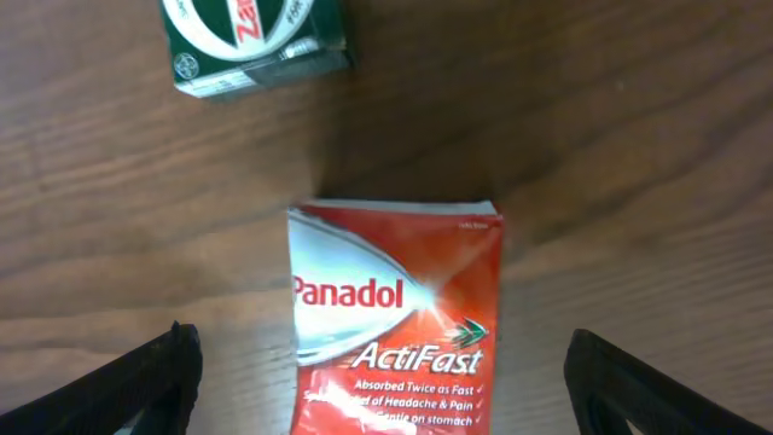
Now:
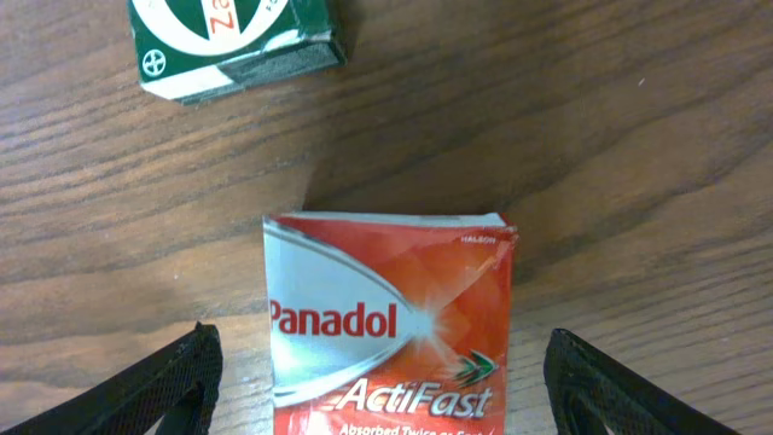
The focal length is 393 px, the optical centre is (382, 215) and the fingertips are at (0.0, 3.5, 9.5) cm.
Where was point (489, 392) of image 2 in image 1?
[480, 353]
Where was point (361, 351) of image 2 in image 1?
[373, 319]
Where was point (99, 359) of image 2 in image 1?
[134, 330]
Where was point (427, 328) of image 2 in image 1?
[428, 300]
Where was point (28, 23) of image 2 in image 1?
[64, 24]
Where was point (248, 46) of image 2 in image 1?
[271, 53]
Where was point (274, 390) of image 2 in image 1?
[298, 352]
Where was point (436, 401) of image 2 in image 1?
[436, 361]
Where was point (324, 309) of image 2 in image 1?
[341, 284]
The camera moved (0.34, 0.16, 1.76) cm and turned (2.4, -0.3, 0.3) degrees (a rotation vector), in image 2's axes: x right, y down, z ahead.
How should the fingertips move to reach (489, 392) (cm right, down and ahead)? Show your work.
In image 1: (480, 353)
Lens distortion: small
Without the rotation = (480, 353) rotated by (-2.4, 0.3, -0.3) degrees = (485, 371)
Shift in y = 371 − 392 = -21 px
Pixels from centre = 371 − 215 = 156 px
Depth = (focal length × move down − pixels from centre × move ahead) ÷ shift = (393 × 0.16 − 156 × 1.76) ÷ (-21) = (62.88 − 274.56) ÷ (-21) = -211.68 ÷ (-21) = 10.1 cm
Right of the camera = (x − centre x) × depth ÷ focal length = (489 − 382) × 10.1 ÷ 393 = 2.7 cm
Down from the camera = (y − centre y) × depth ÷ focal length = (392 − 215) × 10.1 ÷ 393 = 4.5 cm
From the fingertips = (right, down, depth) − fingertips = (2.7, 4.5, 10.1) − (0.0, 3.5, 9.5) = (2.7, 1.0, 0.6) cm
Is that point where the fingertips would close? maybe
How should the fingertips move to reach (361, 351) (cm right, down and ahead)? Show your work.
In image 1: (373, 319)
Lens distortion: small
Without the rotation = (373, 319) rotated by (-2.4, 0.3, -0.3) degrees = (376, 337)
Shift in x = 376 − 361 = 15 px
Pixels from centre = 376 − 382 = -6 px
Depth = (focal length × move right − pixels from centre × move ahead) ÷ shift = (393 × 0.34 − (-6) × 1.76) ÷ 15 = (133.62 − (-10.56)) ÷ 15 = 144.18 ÷ 15 = 9.6 cm
Right of the camera = (x − centre x) × depth ÷ focal length = (361 − 382) × 9.6 ÷ 393 = -0.5 cm
Down from the camera = (y − centre y) × depth ÷ focal length = (351 − 215) × 9.6 ÷ 393 = 3.3 cm
From the fingertips = (right, down, depth) − fingertips = (-0.5, 3.3, 9.6) − (0.0, 3.5, 9.5) = (-0.5, -0.2, 0.1) cm
Is that point where the fingertips would close? yes
